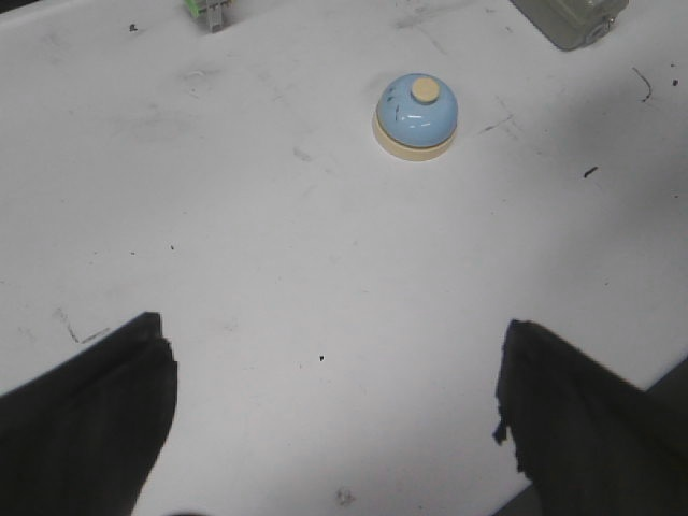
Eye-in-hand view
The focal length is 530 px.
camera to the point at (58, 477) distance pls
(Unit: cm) ~7.1 cm.
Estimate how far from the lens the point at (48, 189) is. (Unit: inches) ~14.0 in.
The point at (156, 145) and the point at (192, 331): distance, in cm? ~14.1 cm.
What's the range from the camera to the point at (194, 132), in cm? ~38.6 cm.
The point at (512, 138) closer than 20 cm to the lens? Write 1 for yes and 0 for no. 0
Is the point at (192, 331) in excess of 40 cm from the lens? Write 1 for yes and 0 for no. 0
